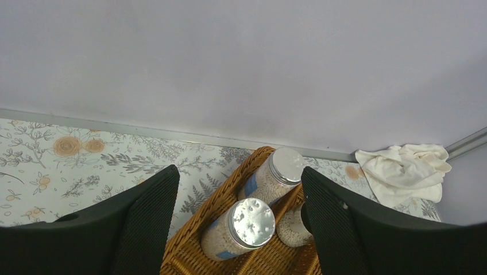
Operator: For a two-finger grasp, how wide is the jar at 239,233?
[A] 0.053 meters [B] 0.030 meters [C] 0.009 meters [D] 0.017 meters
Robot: A
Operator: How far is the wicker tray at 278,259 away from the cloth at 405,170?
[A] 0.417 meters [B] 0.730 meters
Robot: A
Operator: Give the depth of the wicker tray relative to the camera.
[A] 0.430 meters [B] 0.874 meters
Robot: A
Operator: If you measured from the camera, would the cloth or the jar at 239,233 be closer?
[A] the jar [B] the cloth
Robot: A
